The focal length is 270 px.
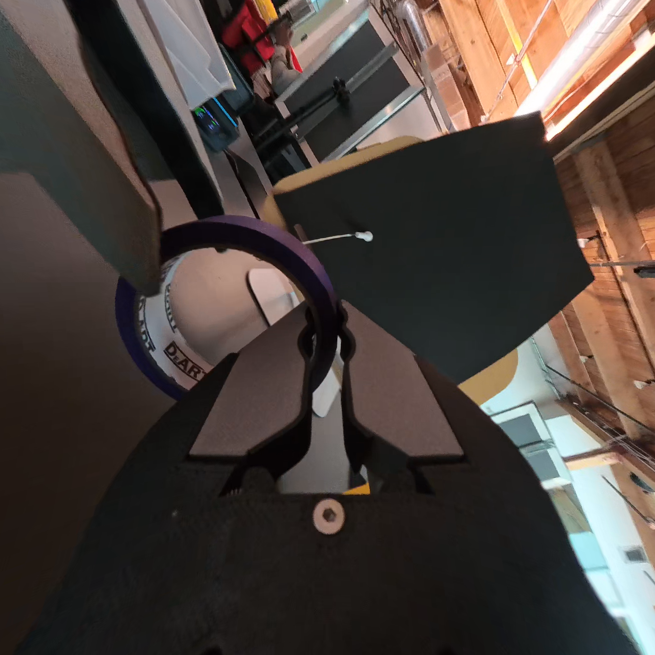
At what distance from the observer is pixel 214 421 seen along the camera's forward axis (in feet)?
0.23

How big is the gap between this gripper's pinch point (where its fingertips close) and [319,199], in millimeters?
191

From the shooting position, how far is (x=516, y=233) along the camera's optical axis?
385 millimetres

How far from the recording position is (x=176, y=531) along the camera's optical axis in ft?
0.16

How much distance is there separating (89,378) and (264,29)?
2.72 meters

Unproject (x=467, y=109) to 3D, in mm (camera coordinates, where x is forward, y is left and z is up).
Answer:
(4891, -2498, 3877)

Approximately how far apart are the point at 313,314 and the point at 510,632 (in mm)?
99

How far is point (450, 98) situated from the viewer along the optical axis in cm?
449.8

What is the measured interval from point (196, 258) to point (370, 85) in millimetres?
672

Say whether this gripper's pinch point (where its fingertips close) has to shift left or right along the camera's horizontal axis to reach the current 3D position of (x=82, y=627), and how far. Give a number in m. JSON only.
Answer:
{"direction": "left", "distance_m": 0.033}

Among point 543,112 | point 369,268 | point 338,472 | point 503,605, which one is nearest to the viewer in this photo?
point 503,605

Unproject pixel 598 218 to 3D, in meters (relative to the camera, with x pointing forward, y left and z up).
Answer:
(3.253, -3.208, 1.294)

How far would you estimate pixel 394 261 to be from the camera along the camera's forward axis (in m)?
0.32

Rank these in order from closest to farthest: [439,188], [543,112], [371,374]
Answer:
[371,374] → [439,188] → [543,112]

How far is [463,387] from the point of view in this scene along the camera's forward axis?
1.134 feet

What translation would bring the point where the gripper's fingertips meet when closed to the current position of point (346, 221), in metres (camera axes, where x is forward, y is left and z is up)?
(0.152, -0.021, 0.103)

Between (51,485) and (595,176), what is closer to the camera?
(51,485)

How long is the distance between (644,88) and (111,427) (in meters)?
3.48

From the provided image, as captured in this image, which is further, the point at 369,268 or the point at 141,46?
the point at 369,268

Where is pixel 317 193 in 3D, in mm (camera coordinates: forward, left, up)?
(297, 11, 145)

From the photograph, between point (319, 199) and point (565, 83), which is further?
point (565, 83)

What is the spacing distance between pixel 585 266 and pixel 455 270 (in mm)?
284

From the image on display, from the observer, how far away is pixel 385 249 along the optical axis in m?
0.32

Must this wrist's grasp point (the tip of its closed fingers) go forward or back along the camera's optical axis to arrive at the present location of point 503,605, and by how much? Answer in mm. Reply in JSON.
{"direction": "back", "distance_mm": 113}

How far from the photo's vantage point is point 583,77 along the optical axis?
248.7 centimetres

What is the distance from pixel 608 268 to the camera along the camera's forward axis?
3.82 metres

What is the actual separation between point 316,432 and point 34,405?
277mm
